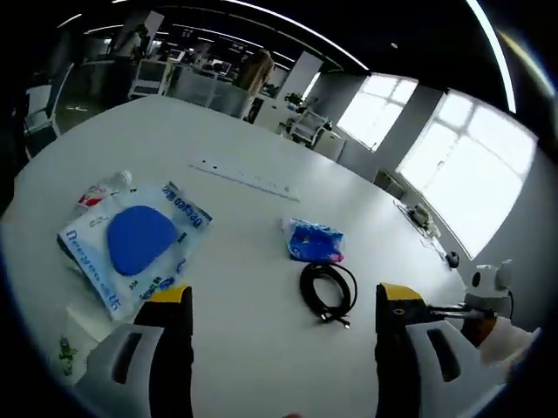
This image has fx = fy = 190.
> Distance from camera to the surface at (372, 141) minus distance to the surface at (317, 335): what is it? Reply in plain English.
The extra depth of the surface at (372, 141) over the surface at (317, 335) is 275.8cm.
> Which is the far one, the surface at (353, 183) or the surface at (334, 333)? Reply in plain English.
Comparing how far the surface at (353, 183) and the surface at (334, 333) are from the camera, the farther is the surface at (353, 183).
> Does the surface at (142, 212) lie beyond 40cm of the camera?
No.
